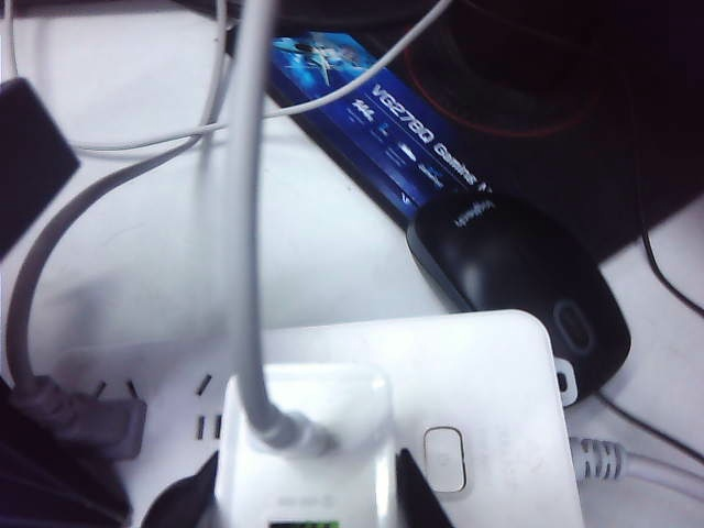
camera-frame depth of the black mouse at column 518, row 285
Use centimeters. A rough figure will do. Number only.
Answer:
22
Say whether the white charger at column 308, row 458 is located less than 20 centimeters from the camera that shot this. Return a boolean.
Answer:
True
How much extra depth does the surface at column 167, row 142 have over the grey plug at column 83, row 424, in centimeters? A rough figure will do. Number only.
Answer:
13
